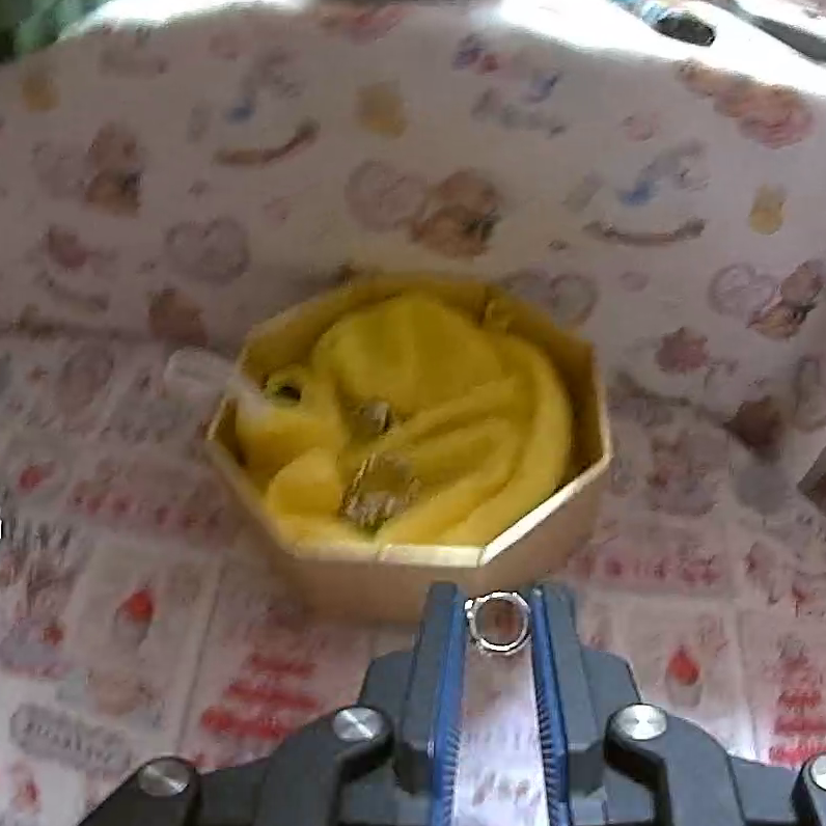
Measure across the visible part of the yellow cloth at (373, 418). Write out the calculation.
Physical size ≈ 10.3 cm
Opposite edges: (237, 418), (572, 418)
Apparent size = 572 − 237 = 335 px
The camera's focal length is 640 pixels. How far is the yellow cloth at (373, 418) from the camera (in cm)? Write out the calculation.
Depth = focal length × physical size / apparent size = 640 × 10.3 / 335 = 19.7 cm
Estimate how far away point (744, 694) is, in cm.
18.7
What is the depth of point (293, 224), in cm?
21.2
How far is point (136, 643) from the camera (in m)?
0.165
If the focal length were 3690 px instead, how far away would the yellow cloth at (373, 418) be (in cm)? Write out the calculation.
Depth = focal length × physical size / apparent size = 3690 × 10.3 / 335 = 113.5 cm
